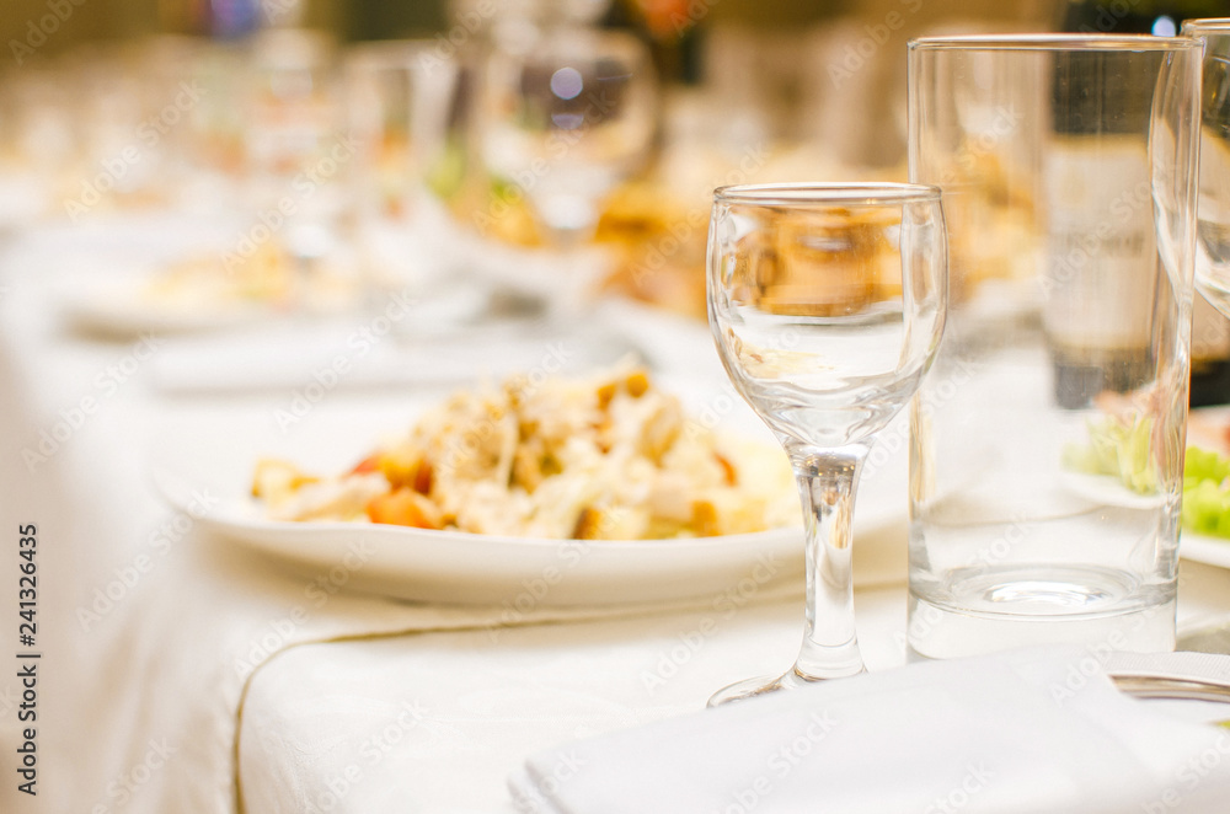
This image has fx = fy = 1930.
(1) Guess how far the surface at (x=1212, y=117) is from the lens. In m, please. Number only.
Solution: 0.465
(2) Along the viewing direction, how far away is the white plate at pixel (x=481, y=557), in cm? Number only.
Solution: 51.7
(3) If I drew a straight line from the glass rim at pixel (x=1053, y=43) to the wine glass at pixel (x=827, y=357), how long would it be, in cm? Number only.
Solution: 9.4
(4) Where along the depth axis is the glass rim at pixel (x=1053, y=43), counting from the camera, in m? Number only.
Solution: 0.445
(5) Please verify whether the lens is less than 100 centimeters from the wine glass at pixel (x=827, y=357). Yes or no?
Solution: Yes.
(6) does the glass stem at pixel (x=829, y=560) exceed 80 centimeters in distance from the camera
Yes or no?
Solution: No.
